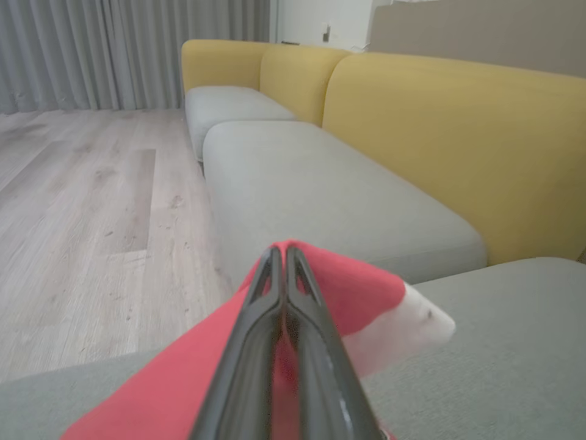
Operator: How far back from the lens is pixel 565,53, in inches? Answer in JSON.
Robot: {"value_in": 33.1}
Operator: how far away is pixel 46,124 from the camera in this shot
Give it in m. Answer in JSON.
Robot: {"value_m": 2.408}
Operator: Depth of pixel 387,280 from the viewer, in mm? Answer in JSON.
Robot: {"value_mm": 123}
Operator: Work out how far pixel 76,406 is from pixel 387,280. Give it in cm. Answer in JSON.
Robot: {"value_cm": 35.4}
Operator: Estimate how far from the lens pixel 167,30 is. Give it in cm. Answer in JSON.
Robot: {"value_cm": 288.0}
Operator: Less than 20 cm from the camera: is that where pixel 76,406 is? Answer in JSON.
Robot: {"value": false}
